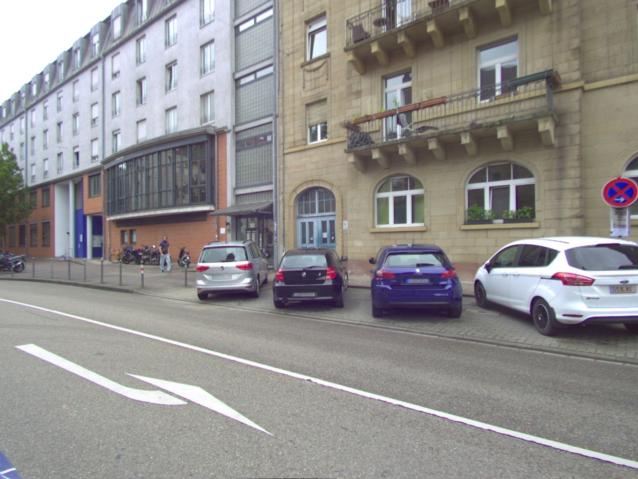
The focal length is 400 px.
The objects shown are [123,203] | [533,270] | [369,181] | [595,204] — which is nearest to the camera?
[533,270]

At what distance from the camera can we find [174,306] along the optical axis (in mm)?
10240

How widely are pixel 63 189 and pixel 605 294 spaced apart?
42.0 meters

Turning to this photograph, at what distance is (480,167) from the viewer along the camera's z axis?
42.9 ft

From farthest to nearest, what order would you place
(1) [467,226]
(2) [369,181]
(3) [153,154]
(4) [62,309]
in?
1. (3) [153,154]
2. (2) [369,181]
3. (1) [467,226]
4. (4) [62,309]

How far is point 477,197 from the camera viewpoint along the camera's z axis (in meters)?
16.3

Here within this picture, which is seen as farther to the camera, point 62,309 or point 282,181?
point 282,181

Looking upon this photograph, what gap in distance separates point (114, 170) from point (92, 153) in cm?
615

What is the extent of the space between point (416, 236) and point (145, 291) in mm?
9495

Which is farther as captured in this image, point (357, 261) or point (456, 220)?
point (357, 261)

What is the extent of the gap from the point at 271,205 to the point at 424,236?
785 centimetres

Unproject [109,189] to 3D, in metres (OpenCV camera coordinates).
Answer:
(-15.17, -3.53, 27.76)

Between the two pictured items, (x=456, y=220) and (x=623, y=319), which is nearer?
(x=623, y=319)

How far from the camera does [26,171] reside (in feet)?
132

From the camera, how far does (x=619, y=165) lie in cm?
1119

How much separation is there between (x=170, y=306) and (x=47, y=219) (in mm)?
34382

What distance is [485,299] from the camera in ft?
30.6

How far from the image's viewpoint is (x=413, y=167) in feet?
46.3

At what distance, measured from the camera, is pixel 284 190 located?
18.2m

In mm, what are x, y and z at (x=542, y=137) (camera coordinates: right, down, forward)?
(6369, -2848, 11867)

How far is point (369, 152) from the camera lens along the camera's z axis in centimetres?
1443

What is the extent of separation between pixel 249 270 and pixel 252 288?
1.58 feet

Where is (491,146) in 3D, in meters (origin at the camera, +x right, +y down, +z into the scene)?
(5.28, -2.79, 12.65)
